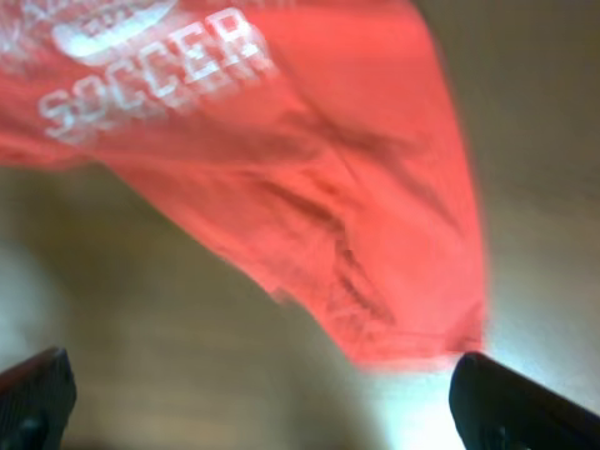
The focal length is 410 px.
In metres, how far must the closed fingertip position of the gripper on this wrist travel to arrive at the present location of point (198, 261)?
0.343

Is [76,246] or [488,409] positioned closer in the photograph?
[488,409]

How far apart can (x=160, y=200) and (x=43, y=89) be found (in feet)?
0.580

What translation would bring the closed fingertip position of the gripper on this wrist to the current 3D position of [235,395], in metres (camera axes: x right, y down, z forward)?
(-0.060, 0.148, 0.334)

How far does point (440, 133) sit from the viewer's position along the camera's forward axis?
43.0 centimetres

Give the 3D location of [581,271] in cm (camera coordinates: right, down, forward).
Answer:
(28.6, 4.8, 44.1)

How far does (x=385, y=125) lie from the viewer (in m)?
0.427

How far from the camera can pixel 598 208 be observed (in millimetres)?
440

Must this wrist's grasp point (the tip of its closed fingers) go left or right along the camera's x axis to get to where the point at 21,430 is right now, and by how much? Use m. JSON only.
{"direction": "left", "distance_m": 0.047}

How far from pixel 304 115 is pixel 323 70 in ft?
0.163

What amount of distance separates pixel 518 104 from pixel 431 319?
0.778 ft

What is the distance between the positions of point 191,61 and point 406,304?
1.113 feet

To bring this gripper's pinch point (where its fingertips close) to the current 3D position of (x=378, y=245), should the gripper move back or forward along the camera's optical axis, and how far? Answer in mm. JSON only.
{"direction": "forward", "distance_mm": 336}

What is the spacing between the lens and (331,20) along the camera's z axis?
42.1 centimetres

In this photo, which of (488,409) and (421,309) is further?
(421,309)

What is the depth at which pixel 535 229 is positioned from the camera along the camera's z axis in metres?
0.438

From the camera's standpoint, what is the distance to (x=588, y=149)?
43.8 cm

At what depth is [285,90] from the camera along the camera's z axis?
42.2 cm

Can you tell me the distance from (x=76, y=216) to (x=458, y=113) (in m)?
0.415

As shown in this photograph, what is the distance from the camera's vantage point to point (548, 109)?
1.427ft

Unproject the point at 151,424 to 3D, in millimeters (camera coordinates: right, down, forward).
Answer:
(-161, 217, 426)

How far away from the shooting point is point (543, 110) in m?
0.435

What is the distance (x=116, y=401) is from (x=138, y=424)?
0.034 metres

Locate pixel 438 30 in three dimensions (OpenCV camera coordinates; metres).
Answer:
(0.140, -0.199, 0.428)

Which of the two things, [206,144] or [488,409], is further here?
[206,144]
